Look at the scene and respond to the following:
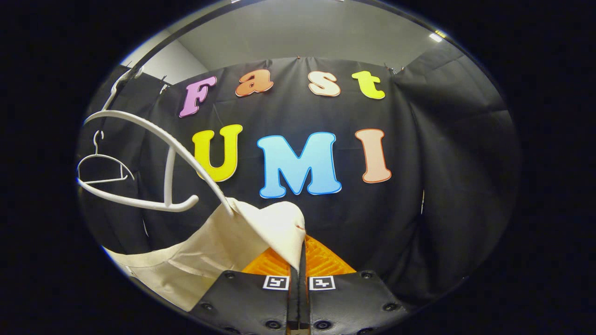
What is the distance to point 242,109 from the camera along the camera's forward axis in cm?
65.4

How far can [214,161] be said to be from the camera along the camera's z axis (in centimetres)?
62.8

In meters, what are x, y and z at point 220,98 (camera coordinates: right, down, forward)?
(-0.451, -0.471, 0.662)

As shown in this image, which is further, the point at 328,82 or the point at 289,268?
the point at 328,82

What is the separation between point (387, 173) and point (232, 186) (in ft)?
2.405

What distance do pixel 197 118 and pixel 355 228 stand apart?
1.069 meters

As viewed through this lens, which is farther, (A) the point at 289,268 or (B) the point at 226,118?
(B) the point at 226,118

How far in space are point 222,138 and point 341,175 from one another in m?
0.593

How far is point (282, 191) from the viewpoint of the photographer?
0.608 m

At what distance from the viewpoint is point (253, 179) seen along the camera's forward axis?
24.40 inches

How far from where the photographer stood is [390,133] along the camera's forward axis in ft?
2.150

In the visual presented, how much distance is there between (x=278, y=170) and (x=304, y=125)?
0.856ft

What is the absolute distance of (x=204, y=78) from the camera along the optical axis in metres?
0.670

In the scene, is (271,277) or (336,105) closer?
(271,277)

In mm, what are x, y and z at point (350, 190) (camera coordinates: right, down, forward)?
(229, 101, 626)

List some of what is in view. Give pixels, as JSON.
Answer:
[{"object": "garment", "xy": [223, 251]}]

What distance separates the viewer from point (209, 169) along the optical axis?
622 millimetres

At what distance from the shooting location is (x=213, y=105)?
2.154ft
